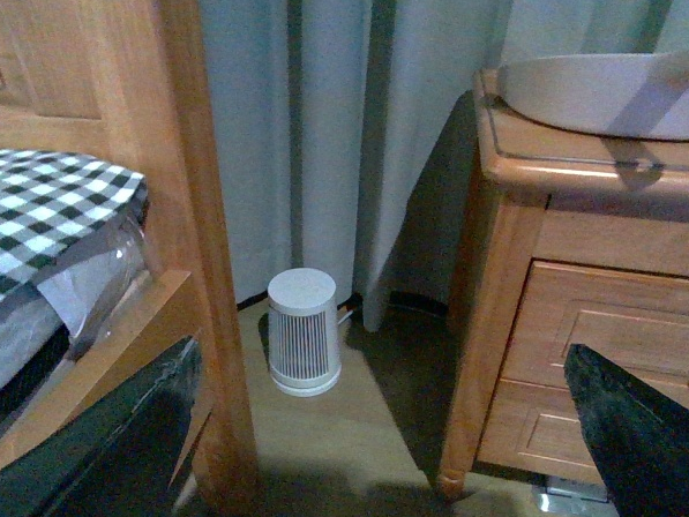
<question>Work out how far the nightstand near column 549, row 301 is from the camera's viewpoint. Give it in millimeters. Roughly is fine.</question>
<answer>~422 mm</answer>
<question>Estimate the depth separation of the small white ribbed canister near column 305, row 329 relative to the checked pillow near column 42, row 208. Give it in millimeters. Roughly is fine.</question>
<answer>~453 mm</answer>
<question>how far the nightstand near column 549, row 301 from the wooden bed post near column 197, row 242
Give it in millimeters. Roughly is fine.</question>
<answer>~318 mm</answer>
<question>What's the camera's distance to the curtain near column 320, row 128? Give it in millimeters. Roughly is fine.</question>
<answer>~732 mm</answer>
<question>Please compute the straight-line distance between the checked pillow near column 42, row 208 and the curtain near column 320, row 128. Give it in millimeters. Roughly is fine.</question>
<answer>~497 mm</answer>
